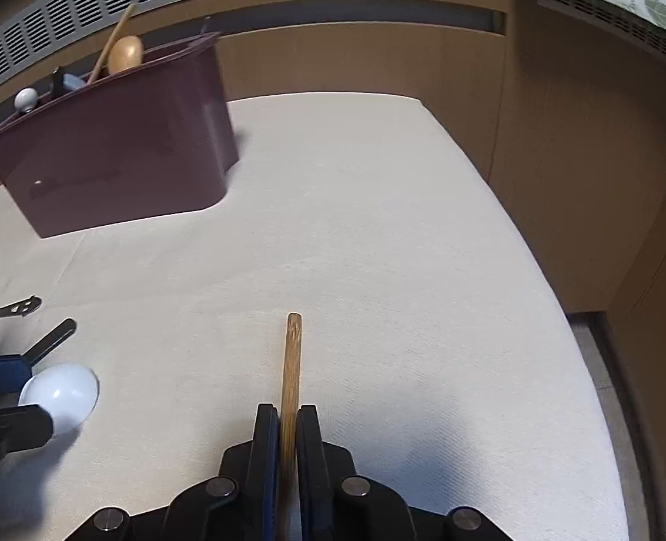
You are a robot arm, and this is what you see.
Has point (590, 270) got more than 300 mm of space between it and the camera?
A: No
B: Yes
B
Has the wooden stick at (291, 359) got more than 300 mm of space between it and the camera?
A: No
B: Yes
A
Has the pale cloth-covered table at (406, 253) got more than 80 mm of space between it and the camera?
A: Yes
B: No
A
Has point (242, 475) got more than 47 mm of space between it and the camera?
A: Yes
B: No
A
Has point (565, 117) got more than 190 mm of space between it and the camera?
A: No
B: Yes
B
Has point (314, 318) got more than 300 mm of space between it and the camera?
A: Yes
B: No
B
Quick one: depth of point (178, 154)?
A: 196 mm
B: 402 mm
A
